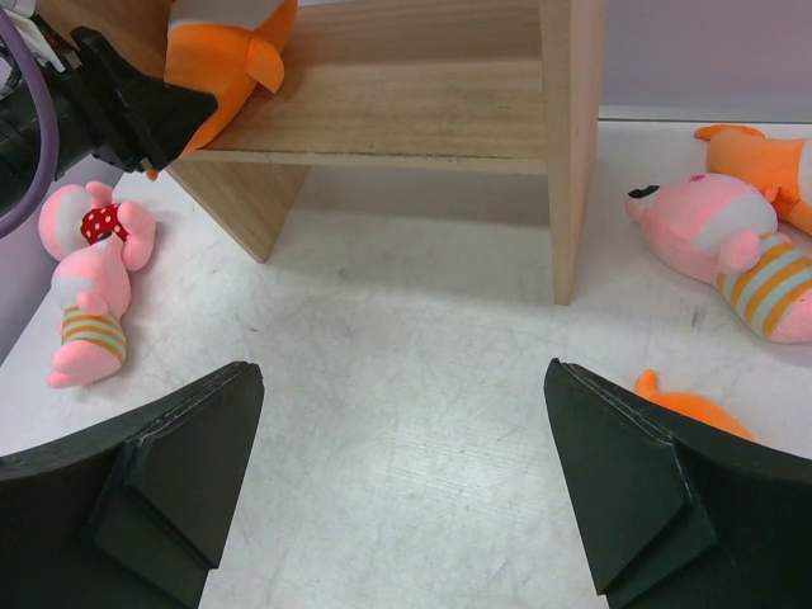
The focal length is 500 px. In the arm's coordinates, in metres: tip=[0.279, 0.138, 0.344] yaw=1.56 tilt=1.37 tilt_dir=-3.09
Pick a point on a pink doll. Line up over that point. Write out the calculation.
Pink doll: at (708, 225)
Going straight down, the gripper lands at: (517, 501)
Gap right in the picture ≈ 0.191 m
Gap up in the picture ≈ 0.204 m
Picture right, in the arm's axes = (cos(yaw), sin(yaw)) = (cos(1.56), sin(1.56)) = (0.011, 1.000)
Picture up, in the arm's axes = (-sin(yaw), cos(yaw)) = (-1.000, 0.011)
Move = gap right · picture right + gap up · picture up = 0.191 · (0.011, 1.000) + 0.204 · (-1.000, 0.011) = (-0.202, 0.193) m
Goal = tip + move = (0.279, 0.138) + (-0.202, 0.193) = (0.077, 0.331) m
Length of the move = √((-0.202)² + 0.193²) = 0.279 m
Already lined up (within 0.02 m)? 0.279 ≥ 0.02, so no
